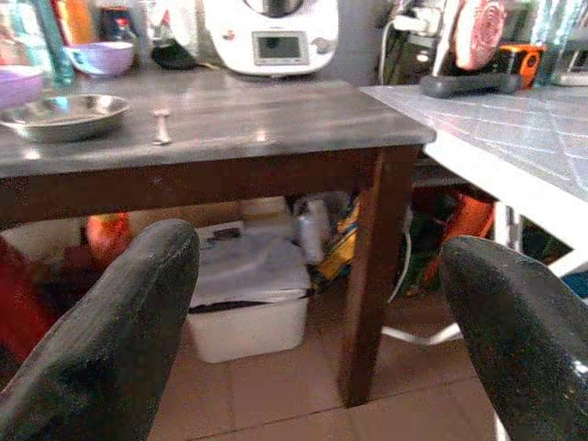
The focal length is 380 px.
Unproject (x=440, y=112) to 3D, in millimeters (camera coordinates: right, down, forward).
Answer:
(234, -175, 607)

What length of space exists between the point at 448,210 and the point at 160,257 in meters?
1.085

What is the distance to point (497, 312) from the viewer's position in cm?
7.6

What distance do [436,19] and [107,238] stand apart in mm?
988

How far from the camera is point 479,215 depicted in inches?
39.60

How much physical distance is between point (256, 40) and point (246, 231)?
1.581 ft

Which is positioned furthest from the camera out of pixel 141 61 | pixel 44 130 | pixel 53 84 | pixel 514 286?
pixel 141 61

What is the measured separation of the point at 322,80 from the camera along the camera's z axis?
812 millimetres

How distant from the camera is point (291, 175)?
52.0cm

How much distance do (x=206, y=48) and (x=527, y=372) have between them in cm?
105.8

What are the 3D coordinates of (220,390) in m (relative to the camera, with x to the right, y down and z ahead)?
(-0.196, 0.434, 0.943)

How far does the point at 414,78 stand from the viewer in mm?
891

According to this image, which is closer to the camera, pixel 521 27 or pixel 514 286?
pixel 514 286

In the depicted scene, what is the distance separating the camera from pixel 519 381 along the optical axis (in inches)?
2.73

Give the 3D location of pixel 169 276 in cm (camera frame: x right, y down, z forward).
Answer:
(-2.7, 1.2, 7.9)

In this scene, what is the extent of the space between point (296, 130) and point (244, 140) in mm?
78

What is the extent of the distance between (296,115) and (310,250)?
0.535 m

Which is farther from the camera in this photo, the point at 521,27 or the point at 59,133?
the point at 521,27

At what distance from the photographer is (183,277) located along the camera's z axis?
88 mm

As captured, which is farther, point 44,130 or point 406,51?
point 406,51

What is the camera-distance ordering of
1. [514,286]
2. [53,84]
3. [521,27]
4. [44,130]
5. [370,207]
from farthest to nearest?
1. [521,27]
2. [53,84]
3. [370,207]
4. [44,130]
5. [514,286]

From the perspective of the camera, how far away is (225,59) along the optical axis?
77.5 cm

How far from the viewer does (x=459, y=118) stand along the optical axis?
0.573 meters
